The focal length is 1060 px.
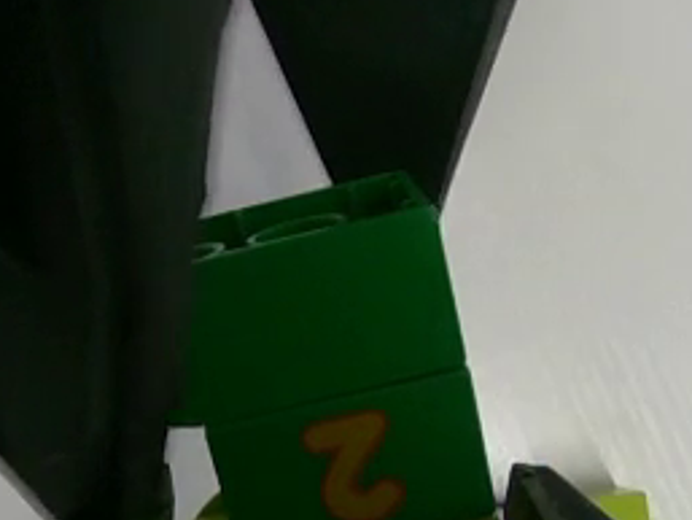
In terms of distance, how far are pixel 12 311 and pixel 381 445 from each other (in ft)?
0.15

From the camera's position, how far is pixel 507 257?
31.0cm

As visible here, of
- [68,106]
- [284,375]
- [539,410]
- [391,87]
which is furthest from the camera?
[539,410]

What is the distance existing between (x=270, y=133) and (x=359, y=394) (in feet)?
0.67

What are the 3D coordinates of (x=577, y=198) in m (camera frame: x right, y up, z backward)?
(0.068, 0.018, -0.312)

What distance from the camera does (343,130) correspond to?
0.489 feet

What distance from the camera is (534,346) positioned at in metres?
0.30

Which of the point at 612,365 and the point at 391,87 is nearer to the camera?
the point at 391,87

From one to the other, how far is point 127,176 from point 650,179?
0.26m

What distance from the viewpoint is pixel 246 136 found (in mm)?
316

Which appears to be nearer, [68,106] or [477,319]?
[68,106]

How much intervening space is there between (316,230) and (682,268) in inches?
8.32

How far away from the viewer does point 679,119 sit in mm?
316

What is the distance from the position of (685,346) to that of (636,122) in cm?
6.7

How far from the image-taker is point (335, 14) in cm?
14.1

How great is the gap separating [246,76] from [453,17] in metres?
0.19

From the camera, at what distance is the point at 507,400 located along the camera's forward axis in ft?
0.99

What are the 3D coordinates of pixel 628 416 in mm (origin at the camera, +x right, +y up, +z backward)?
(82, -45, -302)

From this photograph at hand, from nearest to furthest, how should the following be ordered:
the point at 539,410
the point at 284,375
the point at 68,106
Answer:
the point at 68,106 → the point at 284,375 → the point at 539,410

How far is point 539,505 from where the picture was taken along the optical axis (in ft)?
0.40

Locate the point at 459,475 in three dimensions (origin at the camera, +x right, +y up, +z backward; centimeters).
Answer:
(1.3, -2.5, -12.4)

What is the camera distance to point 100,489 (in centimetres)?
10.8
